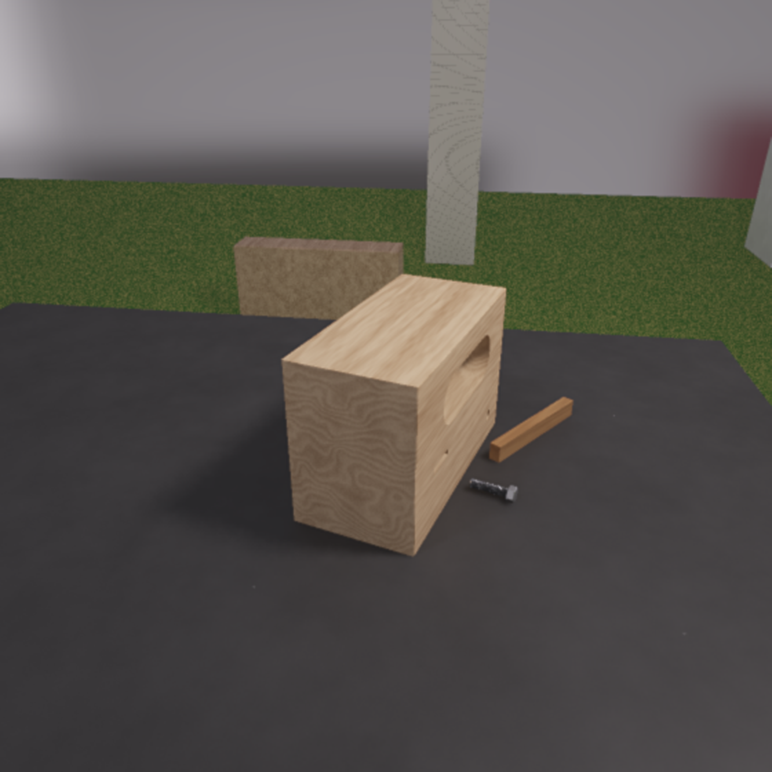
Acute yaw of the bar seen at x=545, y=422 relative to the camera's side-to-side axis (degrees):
45
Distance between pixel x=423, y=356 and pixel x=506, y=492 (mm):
118
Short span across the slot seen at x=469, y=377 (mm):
33
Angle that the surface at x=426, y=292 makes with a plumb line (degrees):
90
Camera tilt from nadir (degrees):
63
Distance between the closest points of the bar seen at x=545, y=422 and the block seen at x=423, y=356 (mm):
10
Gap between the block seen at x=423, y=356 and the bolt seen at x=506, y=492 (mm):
9
